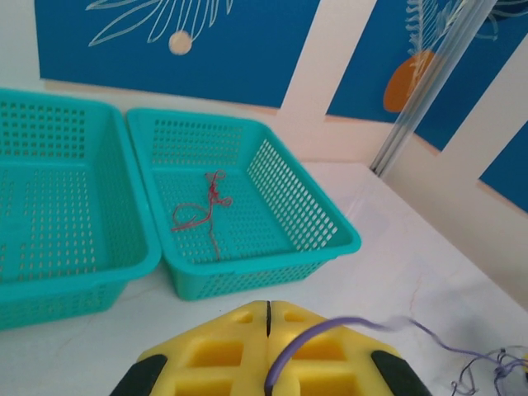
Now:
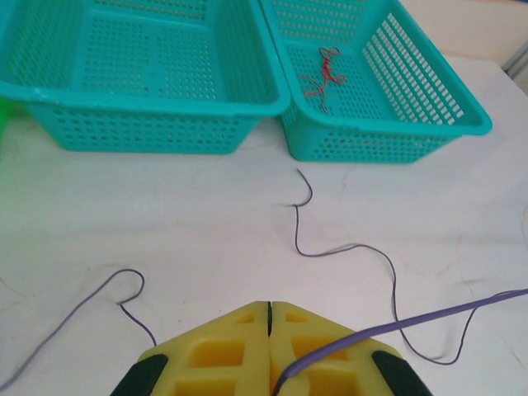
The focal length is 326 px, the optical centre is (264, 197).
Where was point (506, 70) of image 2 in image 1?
[374, 169]
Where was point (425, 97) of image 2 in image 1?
[304, 214]
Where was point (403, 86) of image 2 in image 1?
[285, 203]
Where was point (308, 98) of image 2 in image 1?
[196, 226]
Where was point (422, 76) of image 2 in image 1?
[299, 195]
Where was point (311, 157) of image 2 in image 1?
[199, 297]
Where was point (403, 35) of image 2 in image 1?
[278, 158]
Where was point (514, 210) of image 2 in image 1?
[402, 307]
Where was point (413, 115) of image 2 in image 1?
[298, 231]
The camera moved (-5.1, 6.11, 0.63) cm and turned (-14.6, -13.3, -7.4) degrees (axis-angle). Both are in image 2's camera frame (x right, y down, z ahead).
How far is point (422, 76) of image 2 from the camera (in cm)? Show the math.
Same point in image 1: (299, 195)
Lens distortion: small
Corrected for the turn = (299, 195) rotated by (14.6, 13.3, 7.4) degrees = (388, 118)
Shift in y = 118 - 76 = 42 px
Pixels from centre = 118 - 197 = -79 px
Depth = (focal length * move down - pixels from centre * move ahead) / shift = (326 * 6.11 - (-79) * 0.63) / 42 = (1991.86 - (-49.77)) / 42 = 2041.63 / 42 = 48.6 cm
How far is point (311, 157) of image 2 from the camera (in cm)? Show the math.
Same point in image 1: (199, 297)
Lens distortion: small
Corrected for the turn = (199, 297) rotated by (14.6, 13.3, 7.4) degrees = (270, 206)
Shift in y = 206 - 157 = 49 px
Pixels from centre = 206 - 197 = 9 px
Depth = (focal length * move down - pixels from centre * move ahead) / shift = (326 * 6.11 - 9 * 0.63) / 49 = (1991.86 - 5.67) / 49 = 1986.19 / 49 = 40.5 cm
